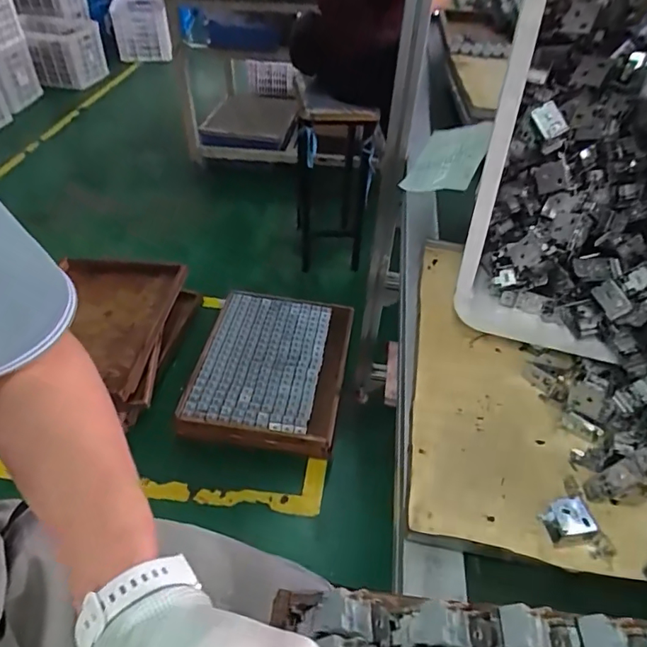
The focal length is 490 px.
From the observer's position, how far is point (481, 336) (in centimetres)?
56.8

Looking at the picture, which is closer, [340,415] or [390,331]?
[390,331]

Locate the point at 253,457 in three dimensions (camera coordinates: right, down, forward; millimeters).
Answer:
(-174, 332, 1218)

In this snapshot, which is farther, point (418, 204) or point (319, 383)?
point (319, 383)

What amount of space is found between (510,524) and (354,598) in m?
0.180

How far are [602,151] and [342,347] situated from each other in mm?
892

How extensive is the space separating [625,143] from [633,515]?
1.228 feet

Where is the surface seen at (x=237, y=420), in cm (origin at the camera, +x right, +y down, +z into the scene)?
(-20.9, 23.6, 119.3)

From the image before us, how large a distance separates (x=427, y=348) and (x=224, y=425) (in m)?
0.742

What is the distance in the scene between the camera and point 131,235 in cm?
188.0

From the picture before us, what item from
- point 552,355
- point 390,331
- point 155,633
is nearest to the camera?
point 155,633

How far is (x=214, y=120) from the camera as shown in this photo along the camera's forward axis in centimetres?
240.3

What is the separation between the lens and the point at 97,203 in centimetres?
188.6

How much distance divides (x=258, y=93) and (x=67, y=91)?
91.5 centimetres

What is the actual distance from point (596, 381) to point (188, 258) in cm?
173.0

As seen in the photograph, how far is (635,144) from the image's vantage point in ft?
1.696

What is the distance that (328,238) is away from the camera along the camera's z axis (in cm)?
172.8

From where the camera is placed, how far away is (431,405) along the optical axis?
492 millimetres

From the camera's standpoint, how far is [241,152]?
203.2 centimetres

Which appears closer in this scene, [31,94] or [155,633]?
[155,633]

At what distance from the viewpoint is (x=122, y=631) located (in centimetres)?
21.9

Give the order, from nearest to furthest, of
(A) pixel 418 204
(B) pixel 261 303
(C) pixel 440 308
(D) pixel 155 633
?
(D) pixel 155 633 < (C) pixel 440 308 < (A) pixel 418 204 < (B) pixel 261 303

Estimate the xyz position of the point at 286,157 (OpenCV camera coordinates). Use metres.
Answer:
(-0.149, -0.666, 1.976)
